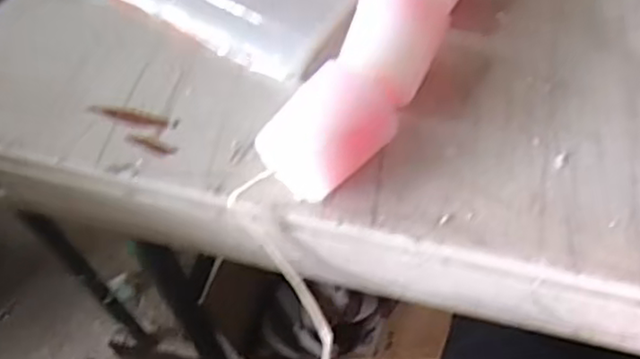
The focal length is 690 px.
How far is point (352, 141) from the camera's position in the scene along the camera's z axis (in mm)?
254

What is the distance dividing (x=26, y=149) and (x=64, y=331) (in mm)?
801

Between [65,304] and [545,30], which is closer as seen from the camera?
[545,30]

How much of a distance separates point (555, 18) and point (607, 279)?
13.1cm

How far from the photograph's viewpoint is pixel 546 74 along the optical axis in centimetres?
29.7

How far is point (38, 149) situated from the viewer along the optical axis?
0.290m

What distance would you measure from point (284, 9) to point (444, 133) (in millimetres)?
92

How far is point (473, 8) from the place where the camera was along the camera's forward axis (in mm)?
317

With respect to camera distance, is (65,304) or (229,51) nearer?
(229,51)

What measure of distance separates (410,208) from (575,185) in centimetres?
6.6

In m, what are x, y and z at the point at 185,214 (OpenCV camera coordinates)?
(-0.056, 0.015, 0.285)

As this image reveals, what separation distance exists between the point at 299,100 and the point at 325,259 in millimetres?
69

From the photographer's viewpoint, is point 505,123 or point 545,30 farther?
point 545,30

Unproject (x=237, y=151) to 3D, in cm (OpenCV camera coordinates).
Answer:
(-3.3, -1.1, 28.3)

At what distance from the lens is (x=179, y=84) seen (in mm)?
300

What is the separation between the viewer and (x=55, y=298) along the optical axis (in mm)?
1026

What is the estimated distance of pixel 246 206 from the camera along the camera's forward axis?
0.272m

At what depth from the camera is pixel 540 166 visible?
0.891ft

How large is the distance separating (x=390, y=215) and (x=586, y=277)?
0.076 metres

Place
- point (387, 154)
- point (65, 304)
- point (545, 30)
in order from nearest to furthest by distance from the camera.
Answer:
point (387, 154) → point (545, 30) → point (65, 304)

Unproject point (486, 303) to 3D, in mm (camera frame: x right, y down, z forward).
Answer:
(67, 50, 272)

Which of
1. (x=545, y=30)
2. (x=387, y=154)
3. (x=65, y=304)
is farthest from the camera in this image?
(x=65, y=304)

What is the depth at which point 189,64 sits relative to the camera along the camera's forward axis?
0.304 m
